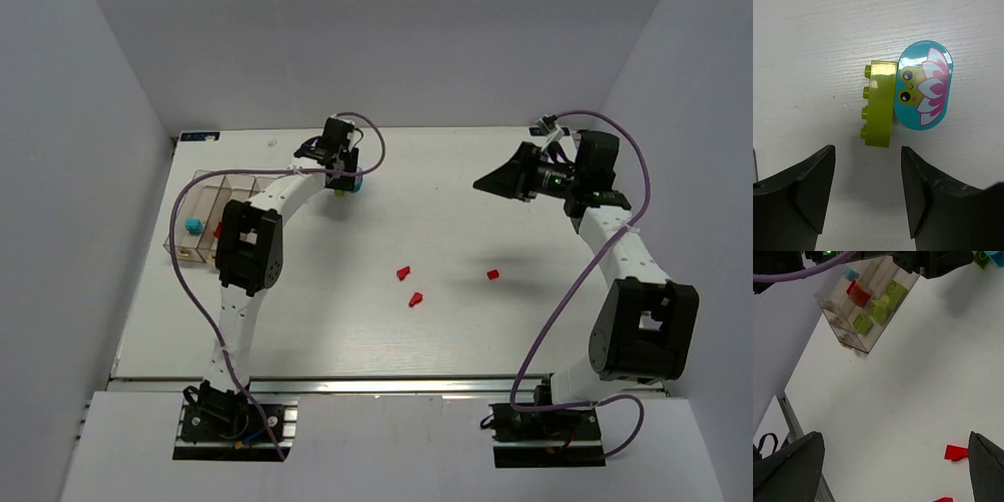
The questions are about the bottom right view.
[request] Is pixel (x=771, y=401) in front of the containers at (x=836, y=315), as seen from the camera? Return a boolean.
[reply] false
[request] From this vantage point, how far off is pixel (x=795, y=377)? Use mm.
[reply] 908 mm
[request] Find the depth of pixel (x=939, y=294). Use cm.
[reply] 53.9 cm
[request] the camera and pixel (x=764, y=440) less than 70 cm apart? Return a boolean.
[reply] false
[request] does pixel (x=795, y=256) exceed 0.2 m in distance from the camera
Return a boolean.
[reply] true
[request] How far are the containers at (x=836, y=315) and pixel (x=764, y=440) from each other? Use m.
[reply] 0.445 m
